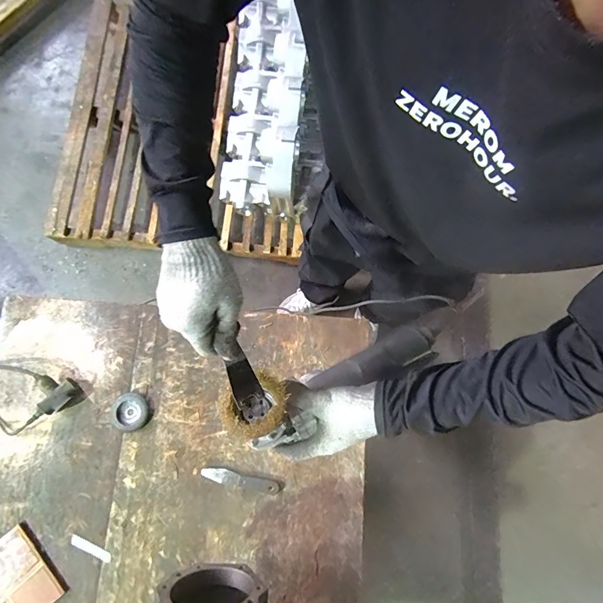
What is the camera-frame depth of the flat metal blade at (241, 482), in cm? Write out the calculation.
Edges: (200, 471), (281, 489)
True size parallel to the image plane ≈ 19.0 cm
Size in pixels = √((281 − 200)² + (489 − 471)²) = 83 px
Focal length ≈ 370 px
Depth = focal length × true size ÷ size in pixels = 370 × 19.0 ÷ 83 = 84.7 cm
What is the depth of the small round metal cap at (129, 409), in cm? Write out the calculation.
Edges: (131, 391), (131, 432)
True size parallel to the image plane ≈ 9.7 cm
Size in pixels = 432 − 391 = 41 px
Depth = focal length × true size ÷ size in pixels = 370 × 9.7 ÷ 41 = 87.5 cm
